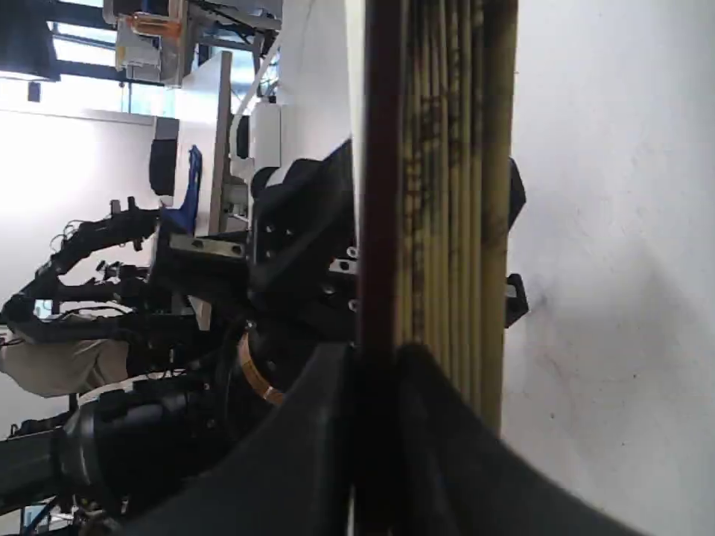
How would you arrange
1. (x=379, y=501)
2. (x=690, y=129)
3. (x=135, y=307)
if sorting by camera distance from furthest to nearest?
(x=135, y=307)
(x=690, y=129)
(x=379, y=501)

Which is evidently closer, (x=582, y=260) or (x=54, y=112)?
(x=582, y=260)

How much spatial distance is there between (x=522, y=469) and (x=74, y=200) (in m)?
4.040

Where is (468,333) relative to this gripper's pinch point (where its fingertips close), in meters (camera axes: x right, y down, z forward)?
(0.019, -0.010, 0.008)

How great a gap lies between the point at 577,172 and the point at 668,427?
112mm

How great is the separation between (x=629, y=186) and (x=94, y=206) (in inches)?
152.71

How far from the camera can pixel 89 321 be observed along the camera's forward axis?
1.852 metres

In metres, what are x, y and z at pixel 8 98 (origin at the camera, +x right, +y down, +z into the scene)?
(-1.971, -0.960, 3.844)

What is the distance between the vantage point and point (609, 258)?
0.897 ft

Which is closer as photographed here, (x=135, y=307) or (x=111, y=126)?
(x=135, y=307)

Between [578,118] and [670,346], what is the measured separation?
0.108m

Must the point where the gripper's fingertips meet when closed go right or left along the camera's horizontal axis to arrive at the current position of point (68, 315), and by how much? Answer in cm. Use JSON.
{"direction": "left", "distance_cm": 82.0}

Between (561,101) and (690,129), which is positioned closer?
(690,129)

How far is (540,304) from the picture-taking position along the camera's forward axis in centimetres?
32.0

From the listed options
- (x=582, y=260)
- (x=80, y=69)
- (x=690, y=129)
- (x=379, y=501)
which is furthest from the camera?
(x=80, y=69)

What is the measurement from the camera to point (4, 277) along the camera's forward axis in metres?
3.614

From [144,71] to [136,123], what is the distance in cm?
61.7

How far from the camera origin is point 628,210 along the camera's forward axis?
10.36 inches

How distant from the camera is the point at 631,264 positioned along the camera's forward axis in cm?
26.2

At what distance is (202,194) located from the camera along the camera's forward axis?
1.909 meters

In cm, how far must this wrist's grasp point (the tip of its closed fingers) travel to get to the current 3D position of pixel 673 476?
16.9

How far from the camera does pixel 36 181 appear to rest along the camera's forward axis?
3746 mm

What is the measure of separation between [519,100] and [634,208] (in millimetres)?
104

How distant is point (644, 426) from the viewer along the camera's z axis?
0.837ft

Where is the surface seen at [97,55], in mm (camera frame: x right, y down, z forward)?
(-1651, -1351, 4283)

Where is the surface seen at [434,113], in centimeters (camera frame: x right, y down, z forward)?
(1.3, -2.7, 11.6)

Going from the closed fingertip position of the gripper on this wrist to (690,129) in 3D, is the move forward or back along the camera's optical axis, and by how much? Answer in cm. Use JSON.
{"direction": "forward", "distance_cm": 11.2}
